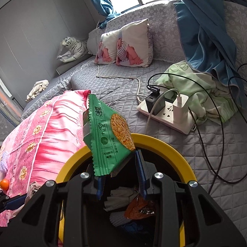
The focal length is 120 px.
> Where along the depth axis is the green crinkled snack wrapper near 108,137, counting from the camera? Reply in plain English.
The green crinkled snack wrapper near 108,137 sits about 4.0 inches away.
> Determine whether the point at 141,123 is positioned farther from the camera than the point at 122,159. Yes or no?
Yes
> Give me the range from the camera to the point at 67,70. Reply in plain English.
That's 69.7 inches.
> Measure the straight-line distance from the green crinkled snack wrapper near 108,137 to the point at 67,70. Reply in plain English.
They're about 85.4 inches apart.
